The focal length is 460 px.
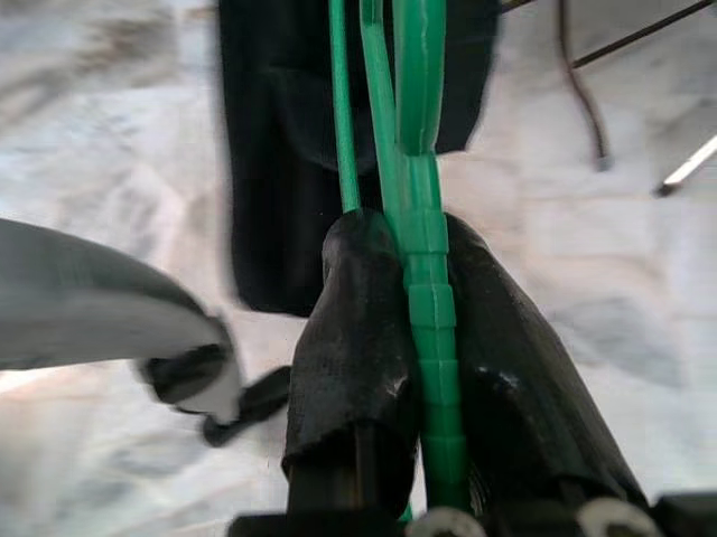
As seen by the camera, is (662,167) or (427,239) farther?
(662,167)

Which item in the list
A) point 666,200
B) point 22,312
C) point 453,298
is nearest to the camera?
point 453,298

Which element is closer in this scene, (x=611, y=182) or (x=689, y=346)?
(x=689, y=346)

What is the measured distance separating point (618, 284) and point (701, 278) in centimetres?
14.7

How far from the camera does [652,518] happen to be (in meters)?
0.06

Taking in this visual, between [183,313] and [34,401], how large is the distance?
0.69 m

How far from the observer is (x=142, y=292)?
35.3 centimetres

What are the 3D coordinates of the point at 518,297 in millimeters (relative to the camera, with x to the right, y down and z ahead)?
(22, 5, 65)

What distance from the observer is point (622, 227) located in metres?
0.89

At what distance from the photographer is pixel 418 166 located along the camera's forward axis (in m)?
0.07

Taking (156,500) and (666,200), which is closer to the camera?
(156,500)

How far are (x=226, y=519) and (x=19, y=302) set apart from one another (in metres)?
0.57

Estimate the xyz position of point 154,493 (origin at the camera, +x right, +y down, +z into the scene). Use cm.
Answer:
(-35.0, 38.8, 74.3)

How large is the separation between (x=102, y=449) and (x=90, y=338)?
61.7 cm

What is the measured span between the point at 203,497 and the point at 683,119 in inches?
48.14

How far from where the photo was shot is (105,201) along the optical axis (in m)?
1.04

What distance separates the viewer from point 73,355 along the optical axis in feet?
1.05

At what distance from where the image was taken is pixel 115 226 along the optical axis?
99.9 cm

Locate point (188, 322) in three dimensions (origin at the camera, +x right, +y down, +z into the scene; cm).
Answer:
(-16.0, 5.6, 40.9)

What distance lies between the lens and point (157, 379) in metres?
0.41

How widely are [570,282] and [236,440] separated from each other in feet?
2.17

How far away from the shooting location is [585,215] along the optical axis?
0.91 m

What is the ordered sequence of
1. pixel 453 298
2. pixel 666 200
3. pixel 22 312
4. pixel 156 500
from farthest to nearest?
1. pixel 666 200
2. pixel 156 500
3. pixel 22 312
4. pixel 453 298
